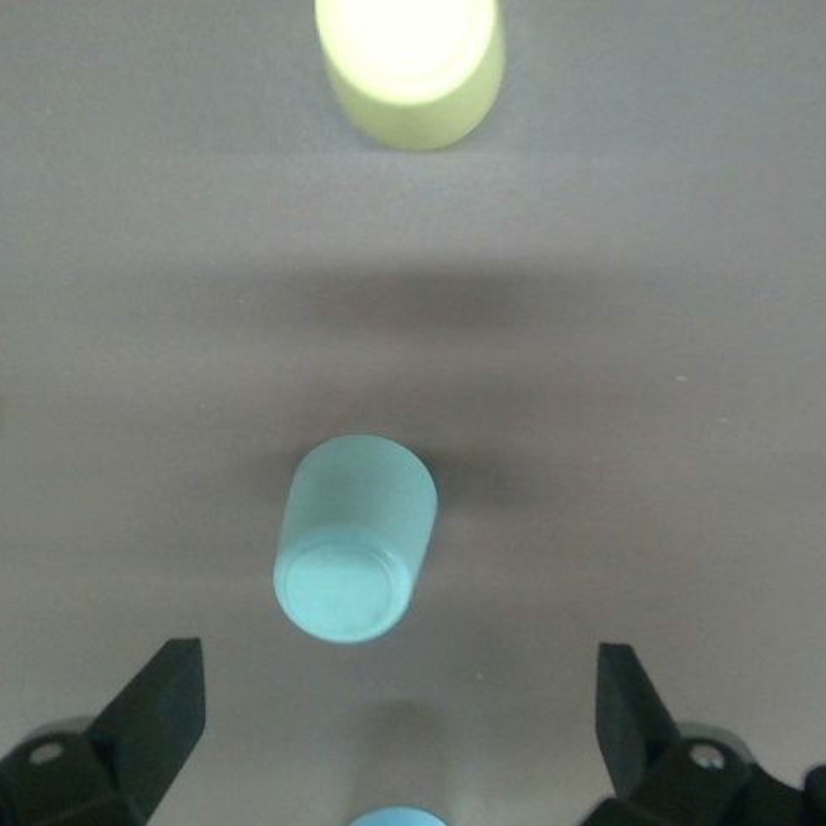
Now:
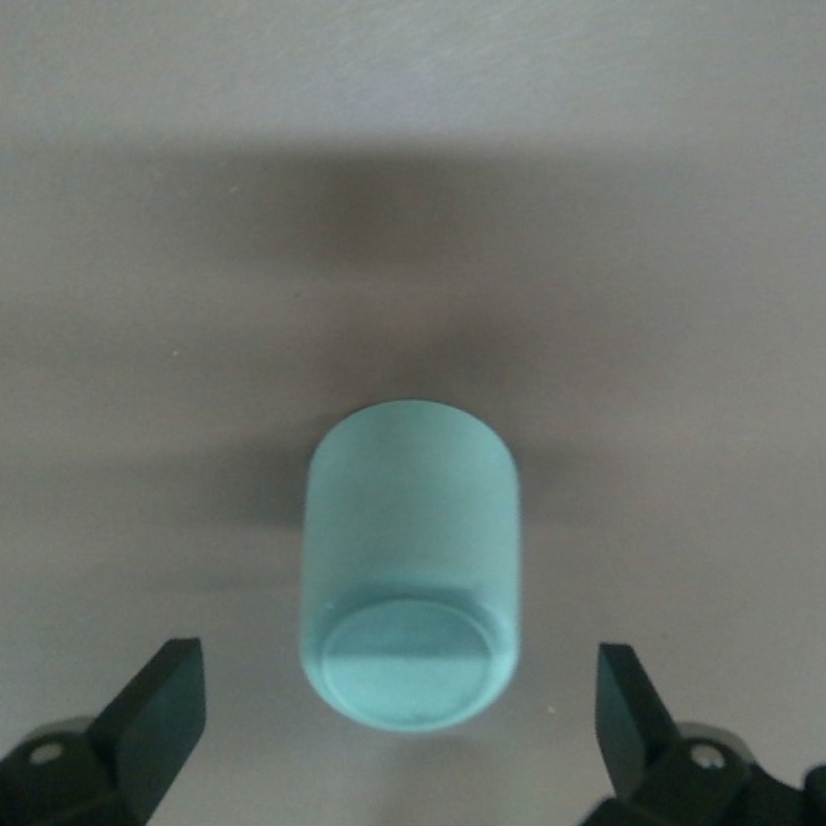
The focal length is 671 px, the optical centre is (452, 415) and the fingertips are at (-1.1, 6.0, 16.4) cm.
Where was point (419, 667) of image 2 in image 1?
[347, 591]
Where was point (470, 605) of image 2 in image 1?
[382, 553]
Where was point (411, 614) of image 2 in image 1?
[341, 555]
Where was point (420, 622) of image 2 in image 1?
[347, 560]
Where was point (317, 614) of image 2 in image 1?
[284, 556]
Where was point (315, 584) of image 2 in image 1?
[285, 542]
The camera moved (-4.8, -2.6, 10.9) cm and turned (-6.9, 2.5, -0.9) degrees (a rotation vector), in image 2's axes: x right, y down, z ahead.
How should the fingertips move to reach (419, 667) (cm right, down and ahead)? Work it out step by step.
Match in image 1: (347, 591)
Lens distortion: small
With the camera's turn undone = (347, 591) rotated by (6.9, -2.5, 0.9) degrees = (318, 506)
Parallax in y = 506 - 667 = -161 px
Pixels from centre = 506 - 415 = 91 px
Depth = (focal length * move down - pixels from centre * move ahead) / parallax = (671 * (-2.6) - 91 * 10.9) / (-161) = (-1744.6 - 991.9) / (-161) = -2736.5 / (-161) = 17.0 cm
Right of the camera = (x - centre x) * depth / focal length = (419 - 452) * 17.0 / 671 = -0.8 cm
Down from the camera = (y - centre y) * depth / focal length = (667 - 415) * 17.0 / 671 = 6.4 cm
Offset = (right, down, depth) - fingertips = (-0.8, 6.4, 17.0) - (-1.1, 6.0, 16.4) = (0.3, 0.4, 0.6) cm
Between the fingers? maybe
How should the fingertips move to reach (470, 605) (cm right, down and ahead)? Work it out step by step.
Match in image 1: (382, 553)
Lens distortion: small
With the camera's turn undone = (382, 553) rotated by (6.9, -2.5, 0.9) degrees = (352, 470)
Parallax in y = 470 - 605 = -135 px
Pixels from centre = 470 - 415 = 55 px
Depth = (focal length * move down - pixels from centre * move ahead) / parallax = (671 * (-2.6) - 55 * 10.9) / (-135) = (-1744.6 - 599.5) / (-135) = -2344.1 / (-135) = 17.4 cm
Right of the camera = (x - centre x) * depth / focal length = (470 - 452) * 17.4 / 671 = 0.5 cm
Down from the camera = (y - centre y) * depth / focal length = (605 - 415) * 17.4 / 671 = 4.9 cm
Offset = (right, down, depth) - fingertips = (0.5, 4.9, 17.4) - (-1.1, 6.0, 16.4) = (1.6, -1.1, 1.0) cm
Between the fingers? maybe
